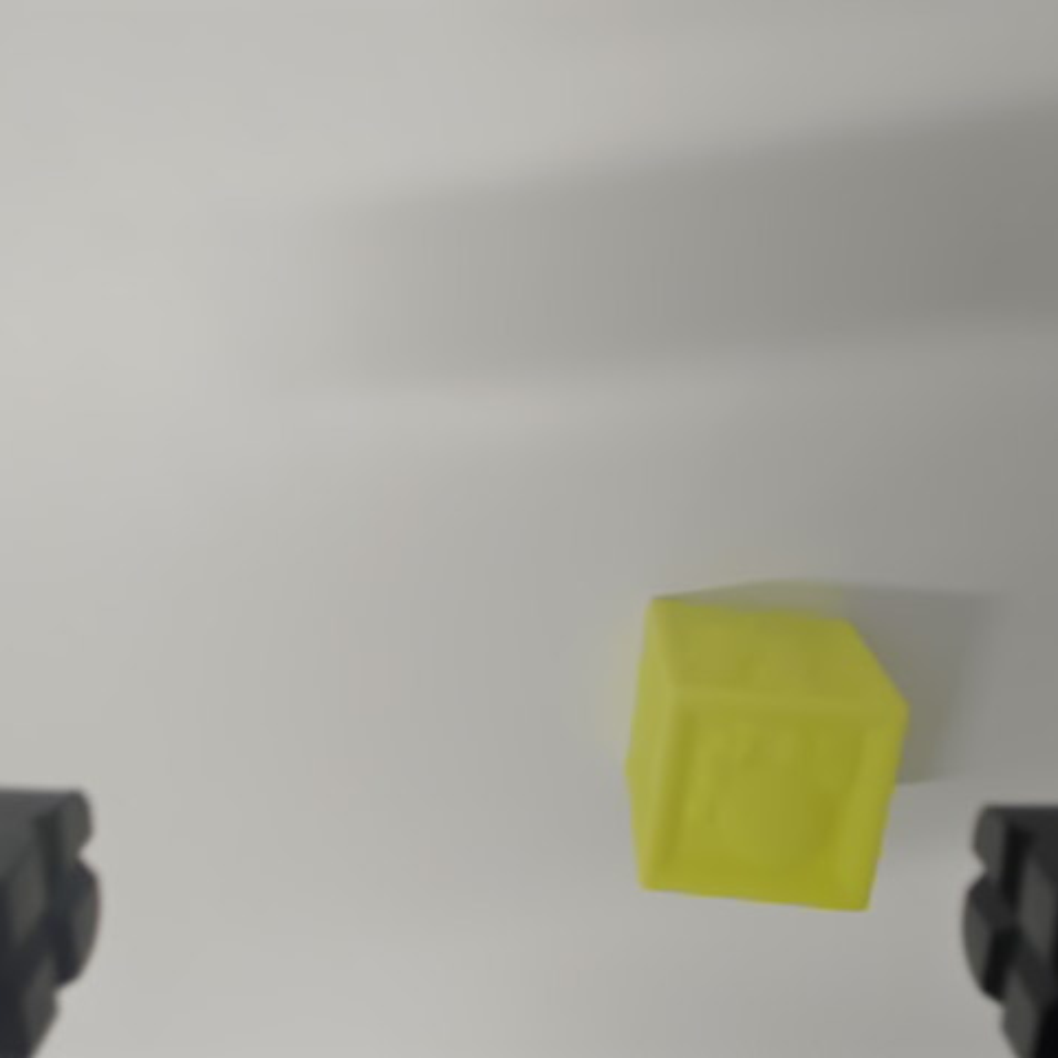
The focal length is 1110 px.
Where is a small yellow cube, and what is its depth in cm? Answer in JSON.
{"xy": [772, 717], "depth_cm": 25.2}
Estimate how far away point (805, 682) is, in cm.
26.1
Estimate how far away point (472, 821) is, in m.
0.32
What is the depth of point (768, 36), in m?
0.26
